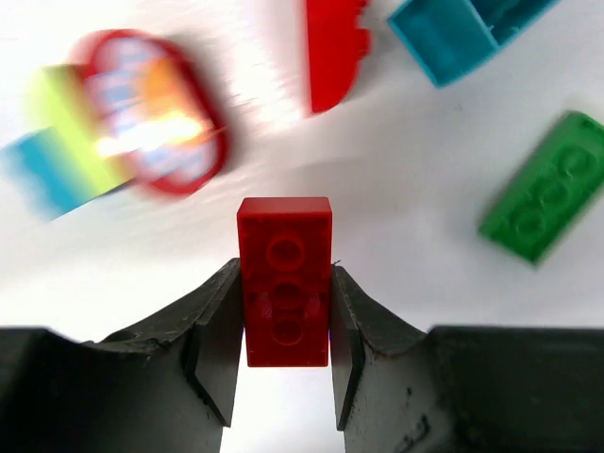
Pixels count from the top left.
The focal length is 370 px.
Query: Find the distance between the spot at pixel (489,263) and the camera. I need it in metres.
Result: 0.189
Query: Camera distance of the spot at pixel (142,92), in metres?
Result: 0.137
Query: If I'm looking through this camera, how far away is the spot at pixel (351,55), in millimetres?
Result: 131
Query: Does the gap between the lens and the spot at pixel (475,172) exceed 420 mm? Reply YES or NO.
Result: NO
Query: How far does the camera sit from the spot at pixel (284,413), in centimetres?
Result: 22.9
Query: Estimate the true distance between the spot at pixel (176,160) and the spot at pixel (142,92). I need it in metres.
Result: 0.027
